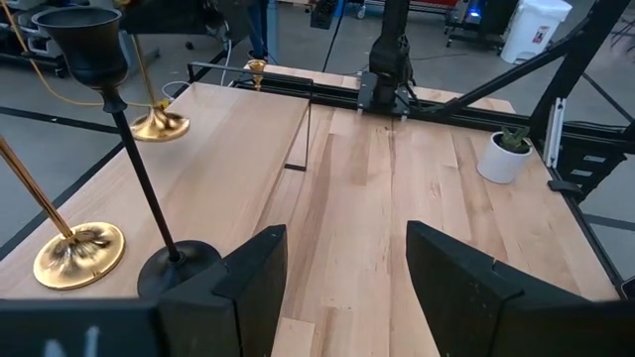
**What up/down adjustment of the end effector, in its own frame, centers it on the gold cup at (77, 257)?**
9.6 cm down

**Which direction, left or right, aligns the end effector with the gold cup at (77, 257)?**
Left

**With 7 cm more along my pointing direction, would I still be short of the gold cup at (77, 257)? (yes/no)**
Yes

